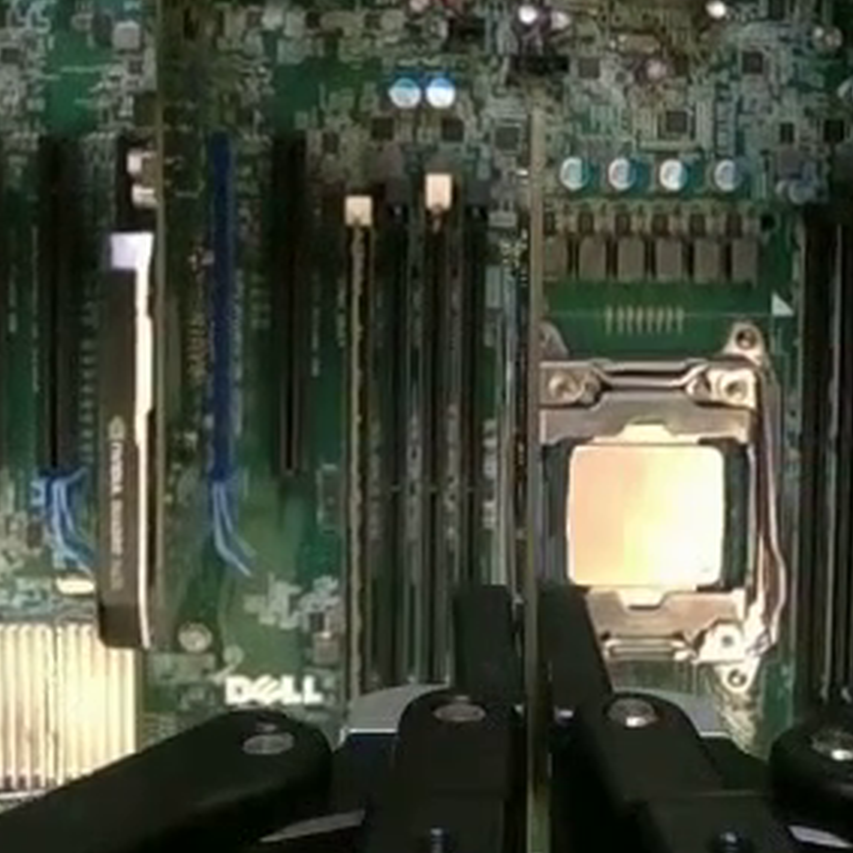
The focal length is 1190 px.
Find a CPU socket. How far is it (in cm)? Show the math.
Pixel: (661, 444)
Endpoints: (659, 361), (663, 659)
Span in the image = √((663 − 659)² + (659 − 361)²) = 298 px
Real span ≈ 8.2 cm
Distance from the camera = focal length × real span ÷ span in the image = 1190 × 8.2 ÷ 298 = 32.7 cm
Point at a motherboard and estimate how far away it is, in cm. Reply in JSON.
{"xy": [227, 321], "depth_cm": 31.9}
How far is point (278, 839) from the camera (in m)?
0.10
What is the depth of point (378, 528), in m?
0.32
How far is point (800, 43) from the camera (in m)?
0.32
